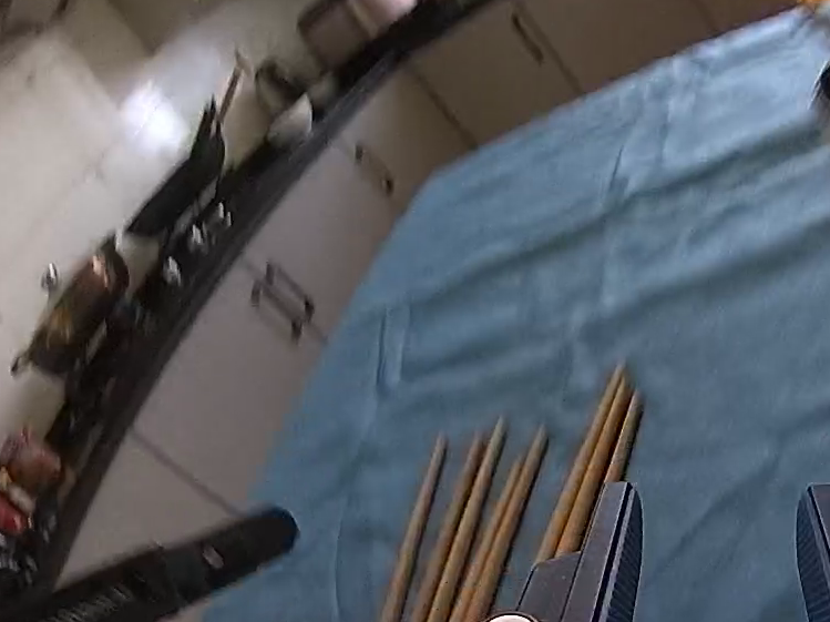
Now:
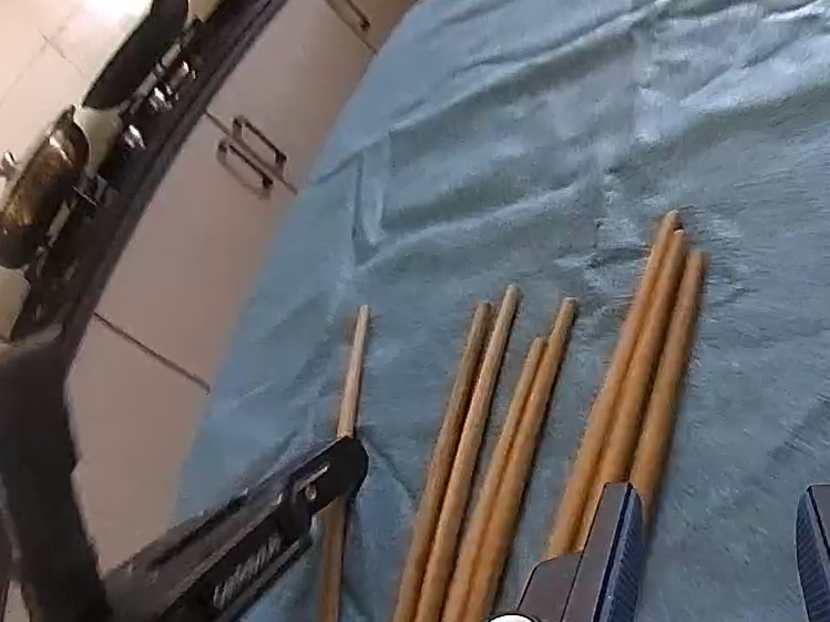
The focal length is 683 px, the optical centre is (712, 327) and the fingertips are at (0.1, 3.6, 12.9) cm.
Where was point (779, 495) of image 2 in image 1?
[680, 572]
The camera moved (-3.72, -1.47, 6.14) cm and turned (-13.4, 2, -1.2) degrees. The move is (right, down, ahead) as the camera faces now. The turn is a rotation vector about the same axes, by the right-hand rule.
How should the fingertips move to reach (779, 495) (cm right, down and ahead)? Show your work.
Match in image 1: (680, 572)
Lens distortion: small
With the camera's turn undone = (680, 572) rotated by (13.4, -2, 1.2) degrees = (655, 402)
Parallax in x = 655 - 779 = -124 px
Pixels from centre = 655 - 712 = -57 px
Depth = (focal length · move right - pixels from centre · move ahead) / parallax = (683 · (-3.72) - (-57) · 6.14) / (-124) = (-2540.76 - (-349.98)) / (-124) = -2190.78 / (-124) = 17.7 cm
Right of the camera = (x - centre x) · depth / focal length = (779 - 712) · 17.7 / 683 = 1.7 cm
Down from the camera = (y - centre y) · depth / focal length = (495 - 327) · 17.7 / 683 = 4.4 cm
From the fingertips = (right, down, depth) - fingertips = (1.7, 4.4, 17.7) - (0.1, 3.6, 12.9) = (1.6, 0.8, 4.8) cm
Would the fingertips close on that exact spot? no
